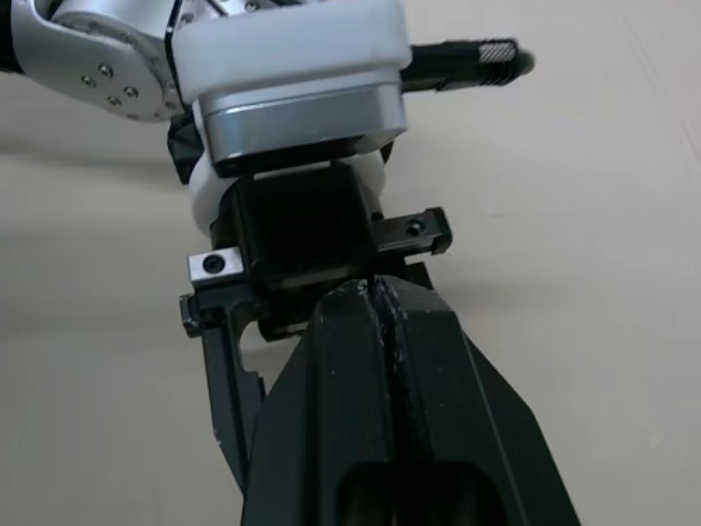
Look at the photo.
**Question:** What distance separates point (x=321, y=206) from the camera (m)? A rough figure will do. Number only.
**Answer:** 0.15

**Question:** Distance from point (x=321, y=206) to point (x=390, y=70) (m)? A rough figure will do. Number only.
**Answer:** 0.05

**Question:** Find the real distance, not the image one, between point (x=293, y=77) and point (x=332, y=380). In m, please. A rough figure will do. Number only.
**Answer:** 0.06

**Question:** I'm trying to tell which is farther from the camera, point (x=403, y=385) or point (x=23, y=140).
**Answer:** point (x=23, y=140)

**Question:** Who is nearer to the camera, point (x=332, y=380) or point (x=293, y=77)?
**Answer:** point (x=332, y=380)

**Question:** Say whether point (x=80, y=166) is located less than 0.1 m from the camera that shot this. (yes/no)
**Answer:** No.

